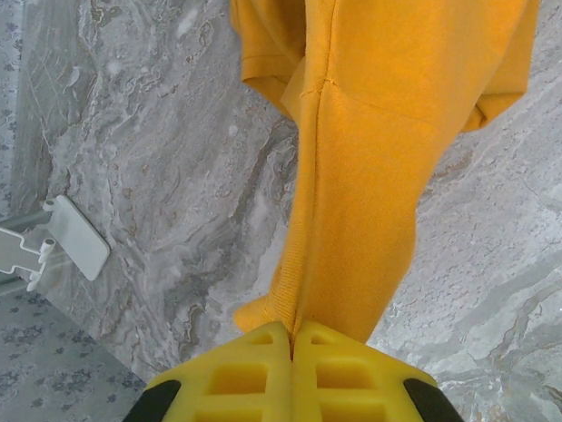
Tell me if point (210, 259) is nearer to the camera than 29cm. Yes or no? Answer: no
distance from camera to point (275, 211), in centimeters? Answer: 33.5
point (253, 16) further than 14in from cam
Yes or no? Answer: no
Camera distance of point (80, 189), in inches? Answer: 18.0
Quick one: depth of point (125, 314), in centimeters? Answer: 46.1
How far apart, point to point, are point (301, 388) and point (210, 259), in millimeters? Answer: 331
